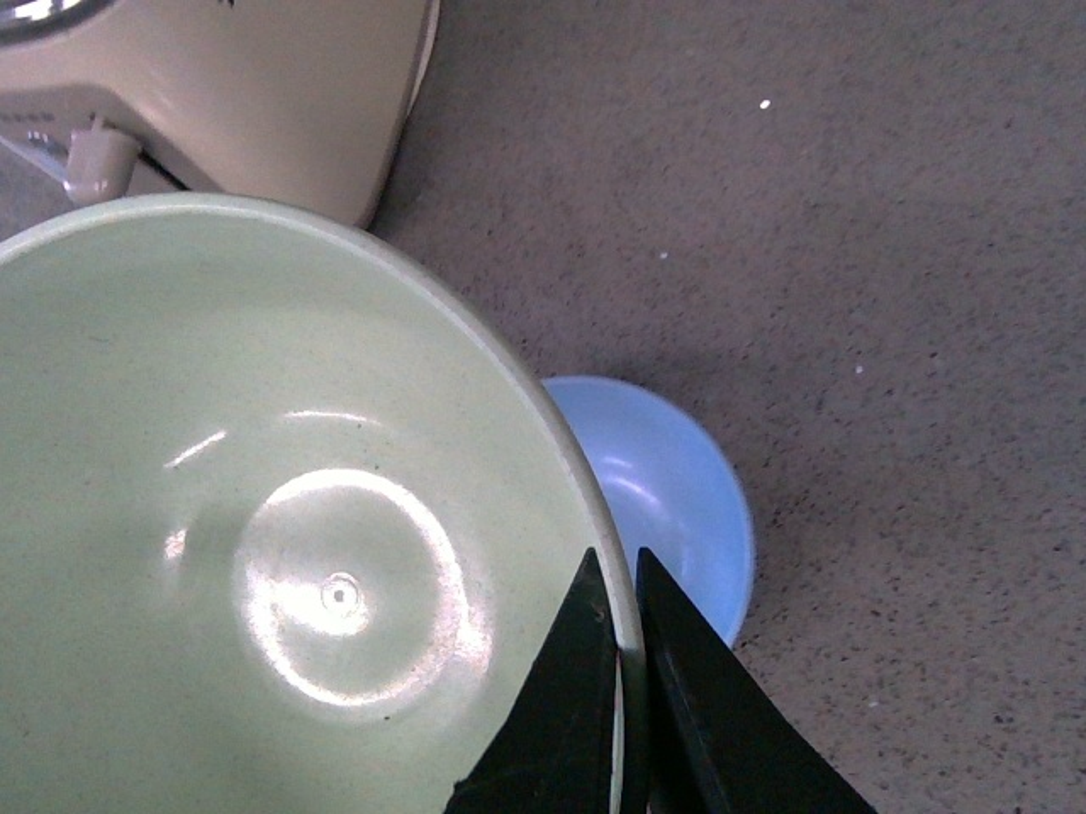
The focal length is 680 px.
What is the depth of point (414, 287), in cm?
8.3
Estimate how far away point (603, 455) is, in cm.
27.7
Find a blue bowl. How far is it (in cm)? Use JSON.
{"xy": [672, 492], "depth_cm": 26.4}
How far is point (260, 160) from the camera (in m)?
0.290
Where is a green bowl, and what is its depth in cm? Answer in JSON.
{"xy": [302, 512], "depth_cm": 14.6}
